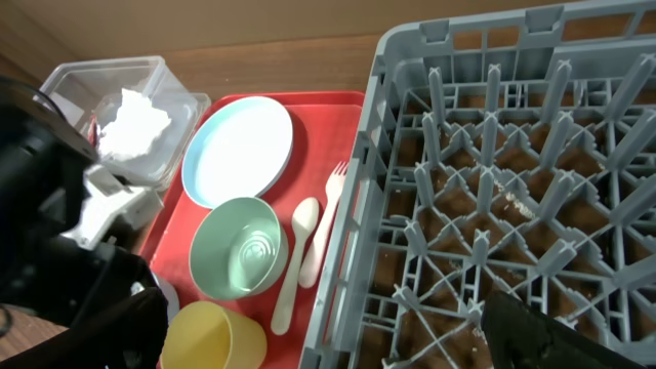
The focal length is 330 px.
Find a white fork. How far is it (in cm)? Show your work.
Pixel: (311, 268)
Opposite edges: (305, 287), (342, 162)
Size in pixels = √((342 − 305)² + (287 − 162)²) = 130 px
Actual size ≈ 15.6 cm
Distance from the camera = focal length × actual size / size in pixels = 330 × 15.6 / 130 = 39.6 cm
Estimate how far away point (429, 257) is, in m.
0.325
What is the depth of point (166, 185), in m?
0.518
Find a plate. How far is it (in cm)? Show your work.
Pixel: (238, 154)
Opposite edges: (192, 199), (284, 107)
Size in pixels = √((284 − 192)² + (199 − 107)²) = 130 px
Actual size ≈ 18.6 cm
Distance from the camera = focal length × actual size / size in pixels = 330 × 18.6 / 130 = 47.2 cm
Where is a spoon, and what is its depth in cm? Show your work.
Pixel: (305, 213)
Opposite edges: (276, 333), (309, 198)
Size in pixels = √((309 − 276)² + (333 − 198)²) = 139 px
Actual size ≈ 15.5 cm
Distance from the camera = focal length × actual size / size in pixels = 330 × 15.5 / 139 = 36.8 cm
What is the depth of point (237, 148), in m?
0.498
